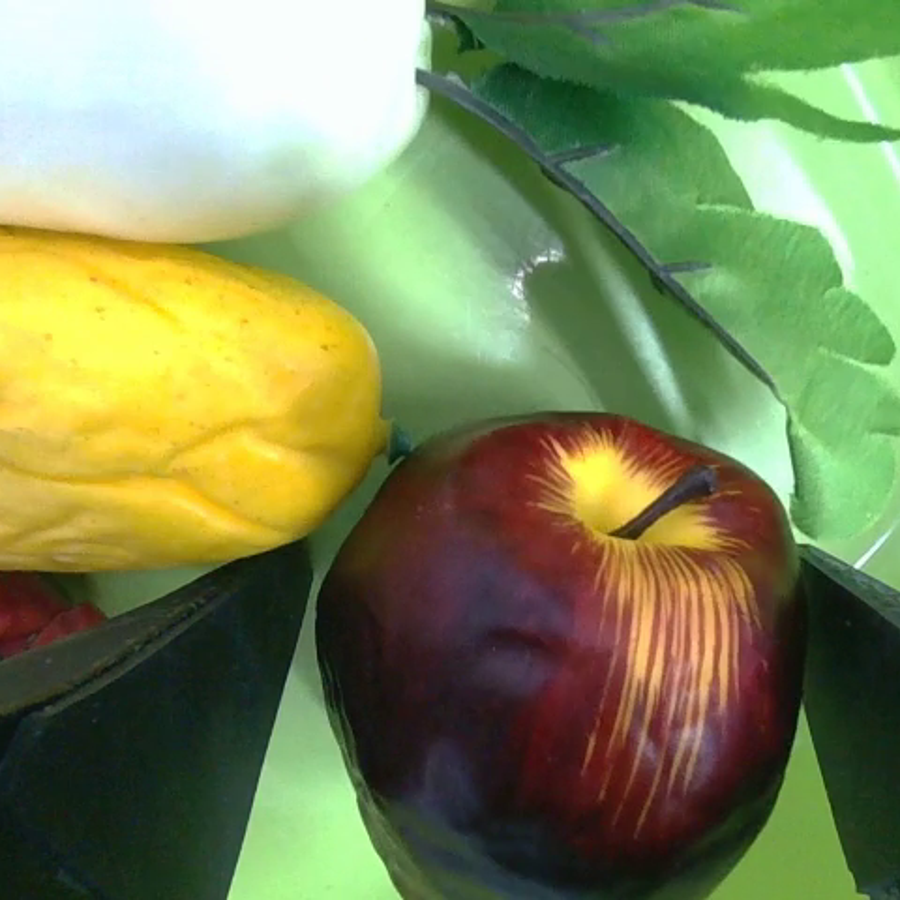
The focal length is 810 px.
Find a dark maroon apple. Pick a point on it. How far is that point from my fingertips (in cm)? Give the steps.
Where the fingertips would meet: at (539, 560), depth ≈ 14.9 cm
Dark maroon apple: at (561, 617), depth ≈ 9.6 cm
Ahead = object depth - fingertip depth = 9.6 - 14.9 = -5.3 cm
Right of the fingertips ≈ 0.3 cm
Down from the fingertips ≈ 0.0 cm
Total distance = sqrt(ahead^2 + right^2 + down^2) = sqrt((-5.3)^2 + 0.3^2 + 0.0^2) = 5.3 cm
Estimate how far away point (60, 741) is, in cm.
7.7
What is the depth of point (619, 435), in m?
0.118
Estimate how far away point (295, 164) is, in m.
0.095
